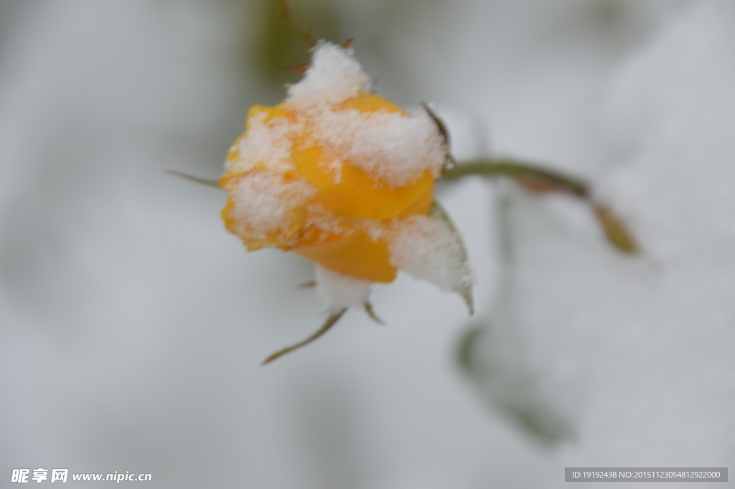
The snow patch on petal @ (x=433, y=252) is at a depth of 4.6 inches.
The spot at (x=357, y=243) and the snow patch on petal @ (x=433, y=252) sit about 0.6 inches from each other.
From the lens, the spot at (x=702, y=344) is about 6.4 inches away.
